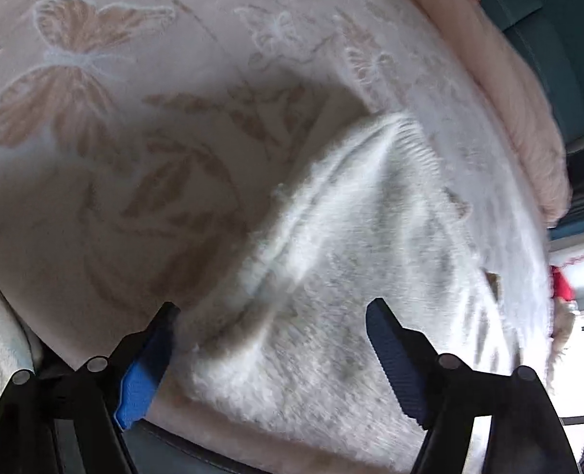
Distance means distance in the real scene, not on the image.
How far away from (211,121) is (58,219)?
0.298ft

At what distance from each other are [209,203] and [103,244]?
0.174 ft

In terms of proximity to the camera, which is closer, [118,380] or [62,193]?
[118,380]

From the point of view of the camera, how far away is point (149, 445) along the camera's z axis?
0.362 ft

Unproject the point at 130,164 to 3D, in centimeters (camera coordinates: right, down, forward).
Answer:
(-7.1, -3.2, 11.4)

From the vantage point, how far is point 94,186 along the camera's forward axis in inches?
4.07

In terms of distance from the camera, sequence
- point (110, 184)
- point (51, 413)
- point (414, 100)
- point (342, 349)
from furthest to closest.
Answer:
point (414, 100) → point (342, 349) → point (110, 184) → point (51, 413)

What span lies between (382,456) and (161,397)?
179mm

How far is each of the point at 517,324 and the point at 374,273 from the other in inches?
21.48

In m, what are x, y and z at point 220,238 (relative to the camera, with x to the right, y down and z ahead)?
(-0.033, 0.001, 0.135)

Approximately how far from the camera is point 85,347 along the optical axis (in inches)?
3.63

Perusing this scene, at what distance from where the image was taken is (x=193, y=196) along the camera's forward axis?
5.13 inches

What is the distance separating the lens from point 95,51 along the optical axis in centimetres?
10.5

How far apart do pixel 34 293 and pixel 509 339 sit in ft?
2.062

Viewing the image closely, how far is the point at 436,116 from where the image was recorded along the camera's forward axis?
360 millimetres

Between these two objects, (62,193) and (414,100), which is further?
(414,100)

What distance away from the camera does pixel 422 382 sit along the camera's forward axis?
69 mm

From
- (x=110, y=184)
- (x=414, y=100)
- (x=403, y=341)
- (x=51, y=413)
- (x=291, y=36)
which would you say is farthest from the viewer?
(x=414, y=100)

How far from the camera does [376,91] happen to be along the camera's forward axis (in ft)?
0.881

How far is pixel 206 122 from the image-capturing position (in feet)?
0.462

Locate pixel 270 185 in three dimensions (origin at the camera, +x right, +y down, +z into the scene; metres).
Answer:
(-0.012, -0.028, 0.158)

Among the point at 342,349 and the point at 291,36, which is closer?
the point at 342,349

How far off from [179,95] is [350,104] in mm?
150
